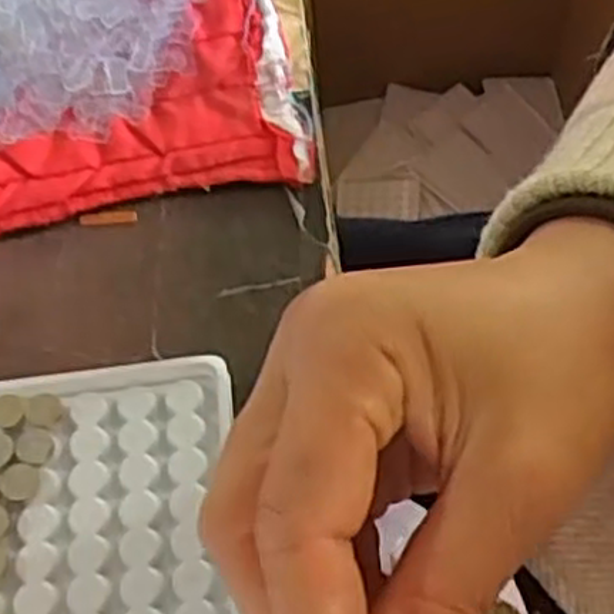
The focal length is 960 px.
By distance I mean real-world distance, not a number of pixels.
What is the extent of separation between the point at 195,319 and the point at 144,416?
4.8cm

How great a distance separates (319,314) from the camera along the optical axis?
0.203m

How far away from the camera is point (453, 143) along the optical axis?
45.32 inches

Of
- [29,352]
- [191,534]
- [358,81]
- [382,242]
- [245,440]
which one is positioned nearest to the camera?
[245,440]

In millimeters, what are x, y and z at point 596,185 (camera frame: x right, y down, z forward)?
(76, -32, 248)

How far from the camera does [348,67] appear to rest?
1113 mm

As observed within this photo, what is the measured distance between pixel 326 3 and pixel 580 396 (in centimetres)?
89.1

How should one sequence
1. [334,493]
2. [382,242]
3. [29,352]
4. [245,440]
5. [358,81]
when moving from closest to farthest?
[334,493] < [245,440] < [29,352] < [382,242] < [358,81]

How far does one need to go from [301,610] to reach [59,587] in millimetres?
145

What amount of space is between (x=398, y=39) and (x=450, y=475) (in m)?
0.950

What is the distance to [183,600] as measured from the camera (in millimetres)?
302

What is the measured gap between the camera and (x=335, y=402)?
0.192 m

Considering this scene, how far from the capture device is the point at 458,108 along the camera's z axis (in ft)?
3.822

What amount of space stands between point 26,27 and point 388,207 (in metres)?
0.713

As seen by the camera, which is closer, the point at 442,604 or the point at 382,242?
the point at 442,604

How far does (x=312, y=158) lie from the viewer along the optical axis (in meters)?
0.382

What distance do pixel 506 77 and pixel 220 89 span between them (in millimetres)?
826

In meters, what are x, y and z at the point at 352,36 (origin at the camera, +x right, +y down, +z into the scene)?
(0.052, -0.310, 1.071)

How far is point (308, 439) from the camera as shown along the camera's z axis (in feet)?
0.628

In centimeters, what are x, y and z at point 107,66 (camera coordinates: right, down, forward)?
(-8.5, -10.2, 40.1)

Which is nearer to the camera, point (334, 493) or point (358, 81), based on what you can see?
point (334, 493)

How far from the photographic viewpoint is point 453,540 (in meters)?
0.200

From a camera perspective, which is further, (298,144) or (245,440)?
(298,144)
